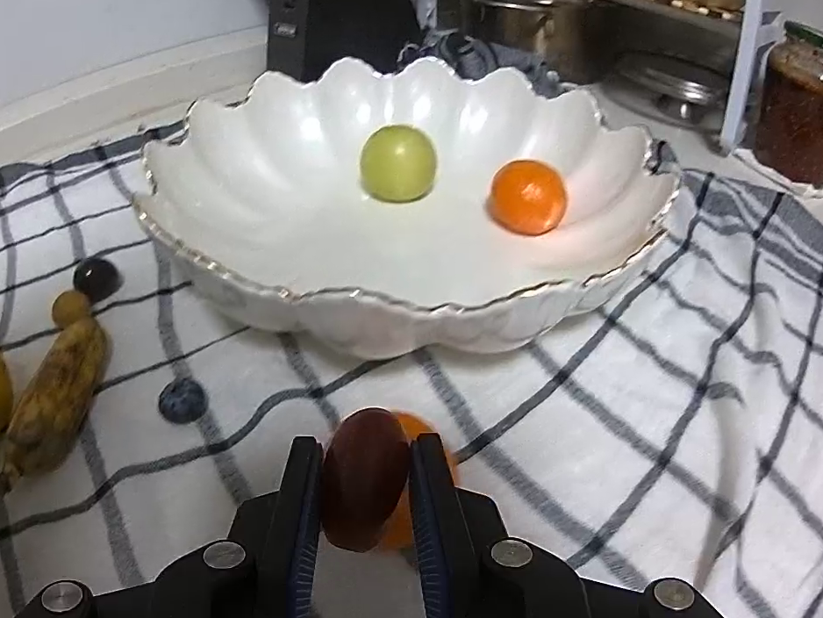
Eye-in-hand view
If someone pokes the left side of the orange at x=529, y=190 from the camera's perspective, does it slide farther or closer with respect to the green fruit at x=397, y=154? Farther.
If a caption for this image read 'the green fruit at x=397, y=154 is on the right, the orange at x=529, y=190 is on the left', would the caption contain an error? Yes.
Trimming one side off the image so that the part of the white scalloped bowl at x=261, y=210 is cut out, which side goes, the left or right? Left.
